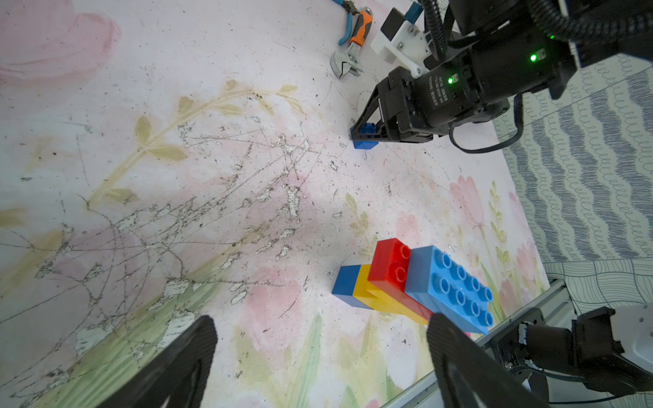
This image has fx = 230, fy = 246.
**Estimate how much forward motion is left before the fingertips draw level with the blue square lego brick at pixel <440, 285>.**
roughly 4.3 cm

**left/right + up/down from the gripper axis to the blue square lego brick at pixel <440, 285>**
right 7.5 cm, then down 2.3 cm

